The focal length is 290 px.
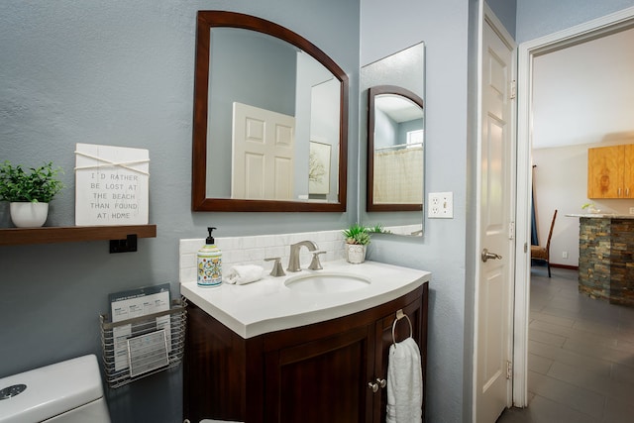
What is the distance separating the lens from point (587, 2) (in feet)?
4.81

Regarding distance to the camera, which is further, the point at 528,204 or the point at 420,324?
the point at 528,204

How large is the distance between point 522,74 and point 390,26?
2.76 feet

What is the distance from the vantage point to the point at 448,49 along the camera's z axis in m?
1.36

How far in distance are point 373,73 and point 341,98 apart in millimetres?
248

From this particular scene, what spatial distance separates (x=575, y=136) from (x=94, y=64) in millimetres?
6977

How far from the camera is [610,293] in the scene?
3.71m

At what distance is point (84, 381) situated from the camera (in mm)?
795

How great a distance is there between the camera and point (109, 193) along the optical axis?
96 cm

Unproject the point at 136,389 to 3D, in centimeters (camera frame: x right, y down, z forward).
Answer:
(-66, 65, 104)

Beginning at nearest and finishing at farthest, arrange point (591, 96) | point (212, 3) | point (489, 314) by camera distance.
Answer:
point (212, 3), point (489, 314), point (591, 96)

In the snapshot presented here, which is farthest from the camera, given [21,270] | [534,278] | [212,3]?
[534,278]

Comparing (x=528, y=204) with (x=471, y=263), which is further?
(x=528, y=204)

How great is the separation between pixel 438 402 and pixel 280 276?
0.97 meters

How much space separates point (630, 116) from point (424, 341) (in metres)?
5.34

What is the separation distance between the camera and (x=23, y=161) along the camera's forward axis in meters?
0.85

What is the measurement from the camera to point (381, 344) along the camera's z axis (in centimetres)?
102

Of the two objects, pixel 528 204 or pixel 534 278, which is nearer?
pixel 528 204

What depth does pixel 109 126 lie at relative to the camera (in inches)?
38.8

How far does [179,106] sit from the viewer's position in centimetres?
113

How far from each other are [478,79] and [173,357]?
175cm

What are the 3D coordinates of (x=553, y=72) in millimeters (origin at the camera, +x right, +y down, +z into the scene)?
(2503, -1469, 3037)

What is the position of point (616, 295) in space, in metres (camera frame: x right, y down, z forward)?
(3.85, 1.08, 3.68)
